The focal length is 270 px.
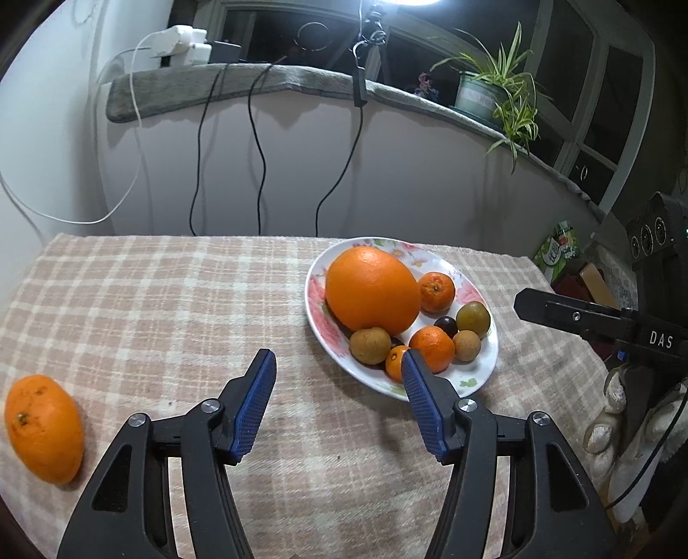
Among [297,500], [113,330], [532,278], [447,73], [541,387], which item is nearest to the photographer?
[297,500]

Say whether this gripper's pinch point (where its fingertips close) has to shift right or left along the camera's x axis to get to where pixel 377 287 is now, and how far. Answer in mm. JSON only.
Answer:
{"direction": "right", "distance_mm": 25}

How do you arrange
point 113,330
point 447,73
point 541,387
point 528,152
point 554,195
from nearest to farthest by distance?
point 113,330
point 541,387
point 528,152
point 554,195
point 447,73

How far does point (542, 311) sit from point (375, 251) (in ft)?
0.39

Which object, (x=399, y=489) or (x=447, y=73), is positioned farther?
(x=447, y=73)

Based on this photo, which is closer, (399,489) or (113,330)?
(399,489)

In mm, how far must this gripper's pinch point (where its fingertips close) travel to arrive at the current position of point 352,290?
57

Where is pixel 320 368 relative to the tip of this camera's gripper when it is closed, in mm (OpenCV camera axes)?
(-13, 27, 59)

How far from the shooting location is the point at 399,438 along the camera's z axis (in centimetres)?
15.9

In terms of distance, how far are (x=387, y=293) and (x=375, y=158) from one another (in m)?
0.34

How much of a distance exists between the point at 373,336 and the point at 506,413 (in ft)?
0.51

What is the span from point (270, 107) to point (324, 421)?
410 millimetres

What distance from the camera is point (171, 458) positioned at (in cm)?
11.3

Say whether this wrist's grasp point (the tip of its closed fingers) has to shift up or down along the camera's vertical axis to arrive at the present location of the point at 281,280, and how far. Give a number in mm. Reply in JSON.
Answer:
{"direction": "up", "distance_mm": 40}

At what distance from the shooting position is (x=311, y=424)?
0.16 meters

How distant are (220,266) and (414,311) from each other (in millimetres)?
183

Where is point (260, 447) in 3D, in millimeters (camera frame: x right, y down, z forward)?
(-49, 100, 137)

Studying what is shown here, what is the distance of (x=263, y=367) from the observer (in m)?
0.10

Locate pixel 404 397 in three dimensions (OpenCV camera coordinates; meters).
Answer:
(0.040, 0.069, 0.149)

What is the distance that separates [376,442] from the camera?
0.506 ft

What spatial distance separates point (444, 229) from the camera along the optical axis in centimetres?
57.6

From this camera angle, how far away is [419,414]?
0.09 metres

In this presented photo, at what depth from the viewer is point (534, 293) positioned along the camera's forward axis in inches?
4.61

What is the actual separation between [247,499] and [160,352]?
0.400ft

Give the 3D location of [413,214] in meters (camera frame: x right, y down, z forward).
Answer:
(0.157, -0.151, 0.530)

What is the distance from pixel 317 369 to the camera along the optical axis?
0.620ft

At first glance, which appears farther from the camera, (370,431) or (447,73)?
(447,73)
